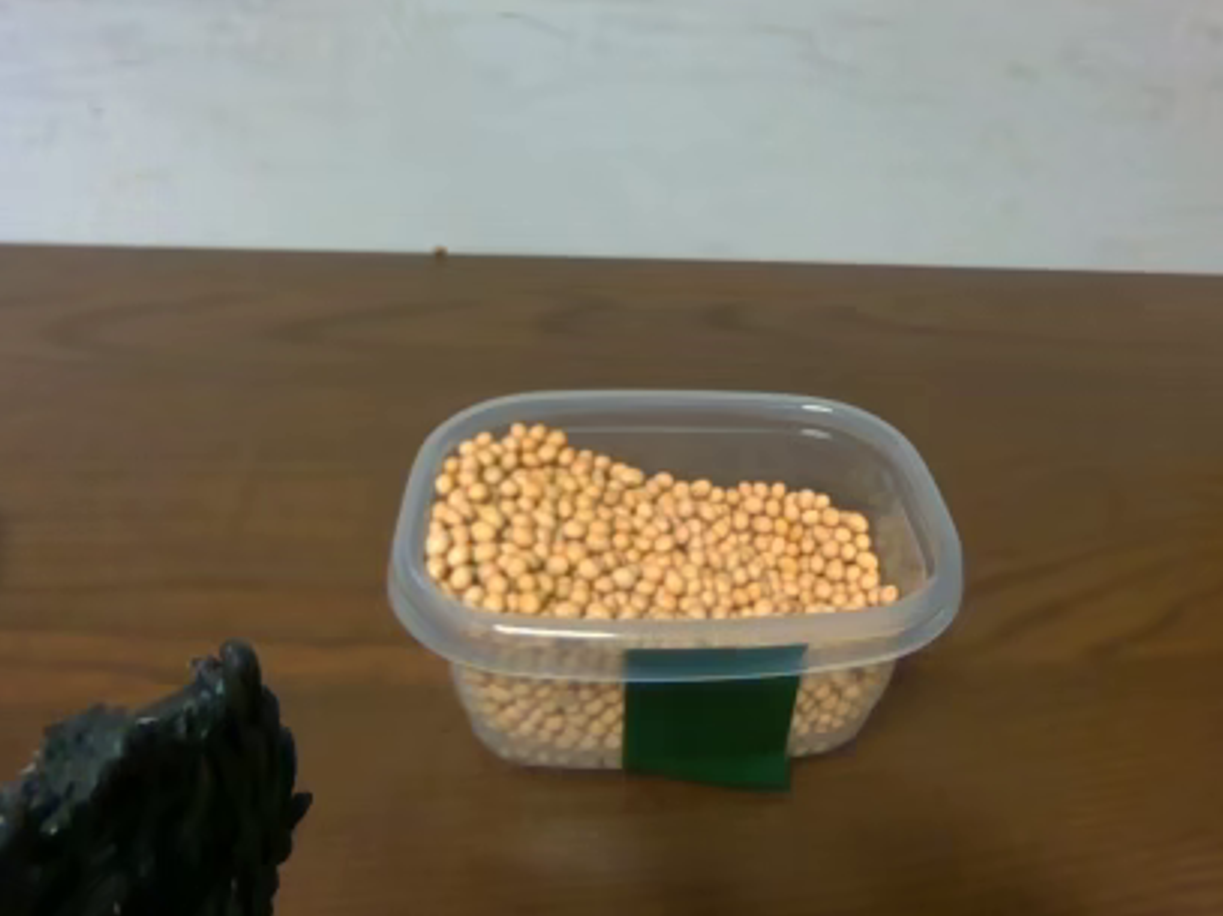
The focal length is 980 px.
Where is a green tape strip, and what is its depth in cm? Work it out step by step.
Pixel: (704, 725)
Edges: (625, 709), (787, 718)
Span in pixels = √((787 − 625)² + (718 − 709)²) = 162 px
Real span ≈ 4.5 cm
Distance = focal length × real span / span in pixels = 980 × 4.5 / 162 = 27.2 cm
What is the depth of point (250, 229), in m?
0.563
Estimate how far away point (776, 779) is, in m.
0.284
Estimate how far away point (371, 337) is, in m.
0.495
